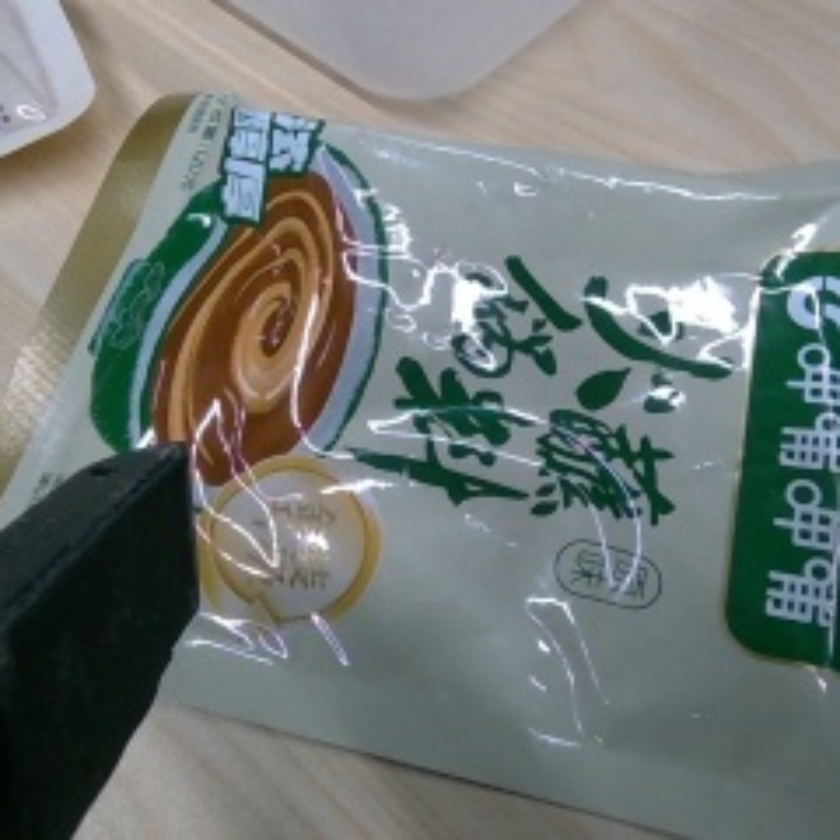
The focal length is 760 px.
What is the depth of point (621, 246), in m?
0.140
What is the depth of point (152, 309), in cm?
14.2
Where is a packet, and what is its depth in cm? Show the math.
Location: (540, 376)
Edges: (463, 774), (532, 151)
Size in the image = sqrt((532 - 463)**2 + (774 - 151)**2) = 627 px
Physical size ~ 10.7 cm
Depth = focal length * physical size / size in the image = 760 * 10.7 / 627 = 13.0 cm
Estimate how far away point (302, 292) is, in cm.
13.7
